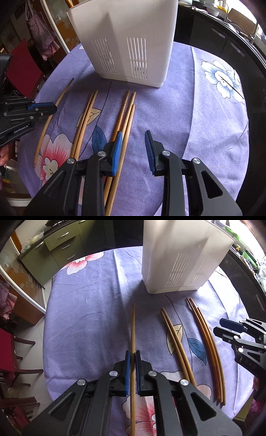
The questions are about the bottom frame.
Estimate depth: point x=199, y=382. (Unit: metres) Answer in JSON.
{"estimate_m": 0.13}

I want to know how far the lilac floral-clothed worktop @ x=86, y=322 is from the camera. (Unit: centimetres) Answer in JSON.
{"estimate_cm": 17}

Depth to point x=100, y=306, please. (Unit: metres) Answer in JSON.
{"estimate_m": 0.18}

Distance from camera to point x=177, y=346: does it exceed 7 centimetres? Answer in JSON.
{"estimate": true}

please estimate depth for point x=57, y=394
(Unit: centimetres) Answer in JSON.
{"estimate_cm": 12}

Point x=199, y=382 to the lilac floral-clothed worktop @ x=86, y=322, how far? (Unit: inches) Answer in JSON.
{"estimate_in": 9}

